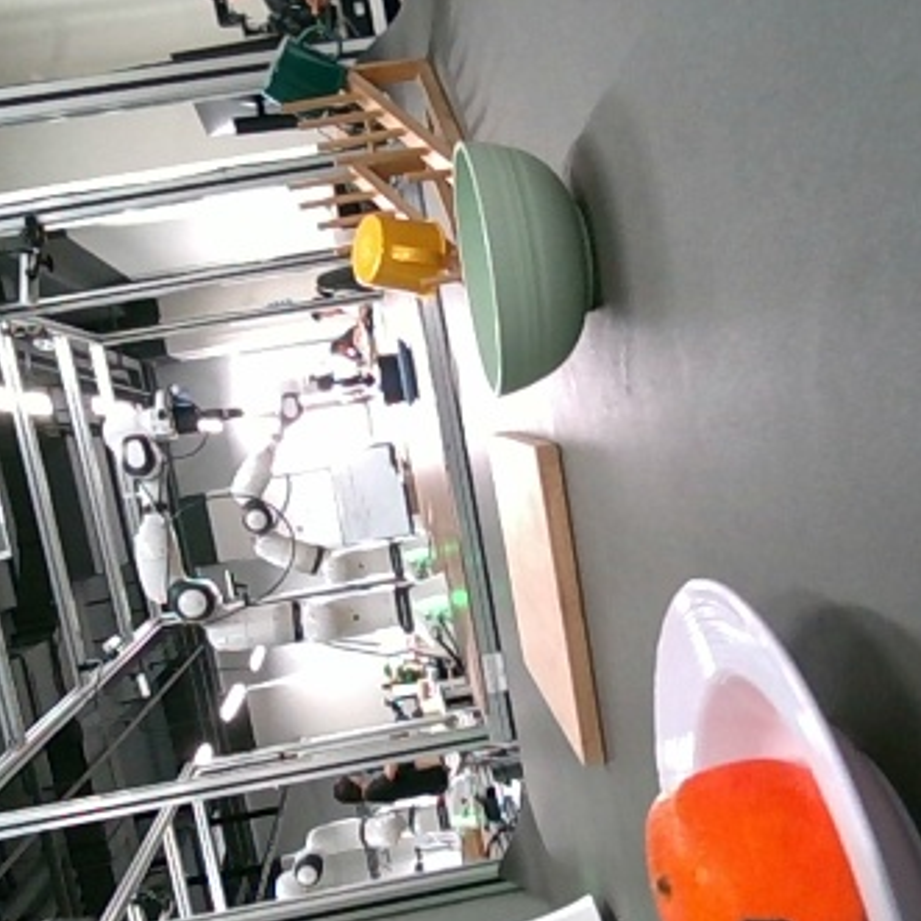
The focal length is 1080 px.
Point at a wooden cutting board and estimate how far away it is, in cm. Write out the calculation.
Position in the image: (527, 463)
Opposite edges: (522, 435), (568, 737)
Size in pixels = √((568 - 522)² + (737 - 435)²) = 305 px
True size ≈ 23.4 cm
Depth = focal length × true size / size in pixels = 1080 × 23.4 / 305 = 82.9 cm
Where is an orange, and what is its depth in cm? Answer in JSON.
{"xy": [744, 844], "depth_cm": 30.7}
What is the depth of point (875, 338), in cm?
26.2
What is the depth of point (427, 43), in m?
1.065
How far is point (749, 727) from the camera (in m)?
0.354
